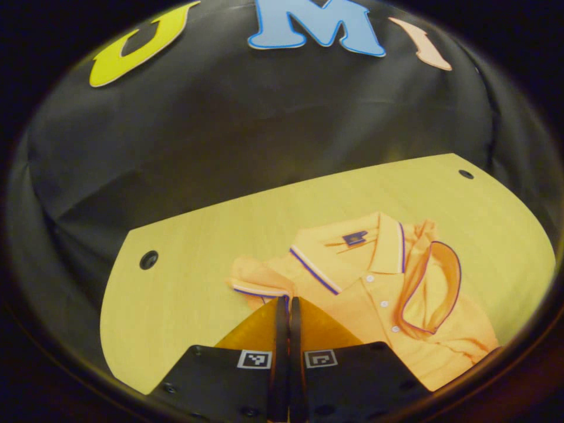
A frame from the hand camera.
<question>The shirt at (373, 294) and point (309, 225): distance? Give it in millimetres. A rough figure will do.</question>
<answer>Roughly 180mm.</answer>
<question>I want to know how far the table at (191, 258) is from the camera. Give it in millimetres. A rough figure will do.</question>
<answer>310mm, roughly.</answer>
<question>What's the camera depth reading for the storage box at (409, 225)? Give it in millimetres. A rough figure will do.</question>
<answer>I can't find the storage box in this picture.</answer>
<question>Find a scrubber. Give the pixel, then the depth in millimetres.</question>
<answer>I don't see a scrubber.</answer>
